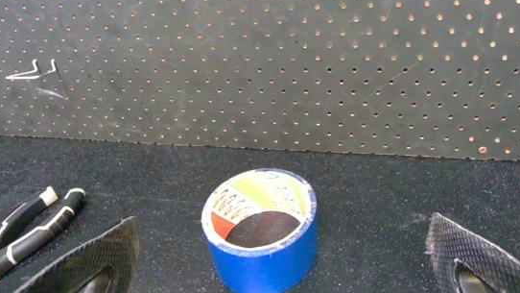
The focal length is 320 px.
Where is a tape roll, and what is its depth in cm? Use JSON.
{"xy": [260, 207], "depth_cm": 30.2}
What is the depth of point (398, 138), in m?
0.357
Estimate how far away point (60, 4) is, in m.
0.361
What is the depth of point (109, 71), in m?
0.389
